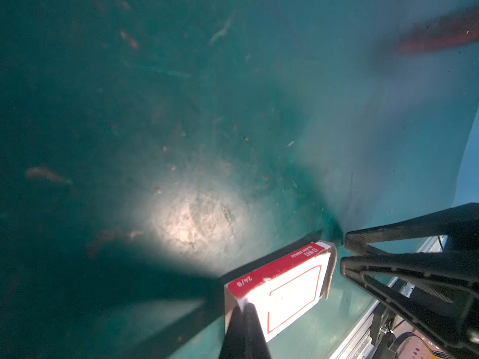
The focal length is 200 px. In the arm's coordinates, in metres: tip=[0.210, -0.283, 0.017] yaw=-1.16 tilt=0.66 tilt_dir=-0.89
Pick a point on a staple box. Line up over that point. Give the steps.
Staple box: at (287, 292)
Spot straight below the gripper: (232, 293)
Error right in the picture ~ 0.028 m
Error up in the picture ~ -0.008 m
Picture right, in the arm's axes = (cos(yaw), sin(yaw)) = (cos(-1.16), sin(-1.16)) = (0.399, -0.917)
Picture up, in the arm's axes = (-sin(yaw), cos(yaw)) = (0.917, 0.399)
Move = error right * picture right + error up * picture up = 0.028 * (0.399, -0.917) + (-0.008) * (0.917, 0.399) = (0.004, -0.029) m
Goal = tip + move = (0.210, -0.283) + (0.004, -0.029) = (0.214, -0.312) m
Length of the move = sqrt(0.004**2 + (-0.029)**2) = 0.029 m
Already lined up (within 0.02 m)? 0.029 >= 0.02, so no
